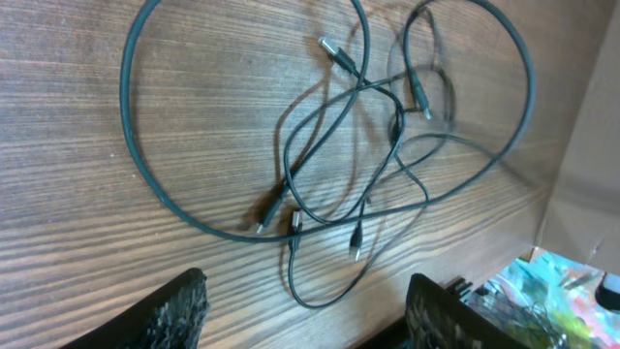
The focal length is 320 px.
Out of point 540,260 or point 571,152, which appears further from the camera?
point 540,260

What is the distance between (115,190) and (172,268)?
0.063 meters

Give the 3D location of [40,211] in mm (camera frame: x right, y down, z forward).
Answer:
(-130, 17, 149)

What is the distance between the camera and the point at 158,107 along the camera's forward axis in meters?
0.169

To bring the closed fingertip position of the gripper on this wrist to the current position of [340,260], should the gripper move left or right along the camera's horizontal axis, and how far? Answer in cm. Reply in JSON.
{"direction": "right", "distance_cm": 3.0}

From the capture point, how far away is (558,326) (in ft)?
6.620

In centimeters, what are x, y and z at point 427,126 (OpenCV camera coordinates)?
(12.4, -5.2, 33.4)

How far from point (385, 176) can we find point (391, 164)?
14 millimetres

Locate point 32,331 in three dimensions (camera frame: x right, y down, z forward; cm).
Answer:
(-14.4, 8.1, 16.2)

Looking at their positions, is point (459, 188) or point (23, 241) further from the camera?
point (459, 188)

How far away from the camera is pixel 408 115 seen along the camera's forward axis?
1.005 feet

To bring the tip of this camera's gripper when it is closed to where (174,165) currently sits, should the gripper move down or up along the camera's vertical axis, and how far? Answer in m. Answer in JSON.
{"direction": "up", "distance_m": 0.040}

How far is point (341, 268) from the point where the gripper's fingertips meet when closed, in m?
0.225

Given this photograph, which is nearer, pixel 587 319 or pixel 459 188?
pixel 459 188

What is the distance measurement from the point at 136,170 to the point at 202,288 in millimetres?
106

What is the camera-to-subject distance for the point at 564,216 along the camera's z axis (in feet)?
2.363

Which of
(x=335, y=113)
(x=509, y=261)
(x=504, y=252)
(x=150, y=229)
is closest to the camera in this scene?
(x=150, y=229)

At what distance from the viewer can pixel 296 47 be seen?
21.1 centimetres

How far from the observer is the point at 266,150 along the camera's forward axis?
21.9 cm

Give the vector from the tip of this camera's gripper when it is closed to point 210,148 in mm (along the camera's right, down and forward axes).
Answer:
(-61, -50, 98)

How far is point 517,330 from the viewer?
2.134m

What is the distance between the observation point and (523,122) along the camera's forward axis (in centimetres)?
49.9

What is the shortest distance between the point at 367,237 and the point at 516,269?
94.21 inches

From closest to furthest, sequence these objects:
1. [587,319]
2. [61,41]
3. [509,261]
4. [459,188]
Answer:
[61,41]
[459,188]
[509,261]
[587,319]

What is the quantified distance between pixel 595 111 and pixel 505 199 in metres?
0.349

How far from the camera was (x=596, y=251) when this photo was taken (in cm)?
68.5

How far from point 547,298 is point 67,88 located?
2682mm
